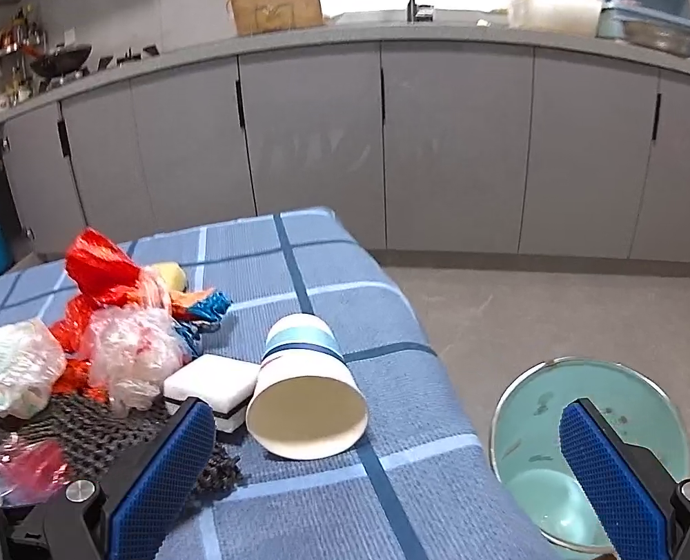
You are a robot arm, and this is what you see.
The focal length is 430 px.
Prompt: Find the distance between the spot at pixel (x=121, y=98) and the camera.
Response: about 124.1 cm

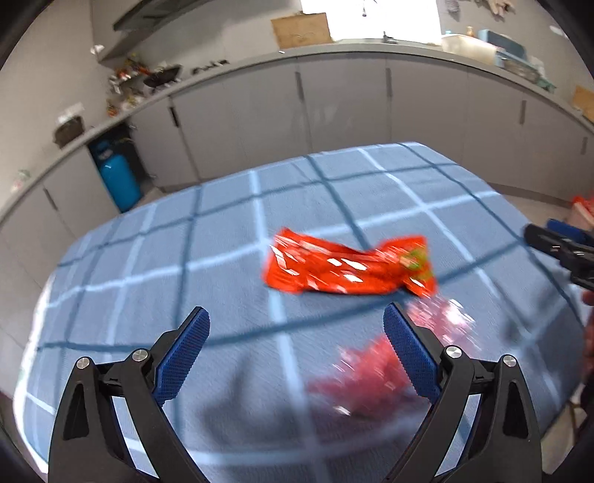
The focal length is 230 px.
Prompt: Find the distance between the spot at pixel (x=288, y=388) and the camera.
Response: about 14.5 cm

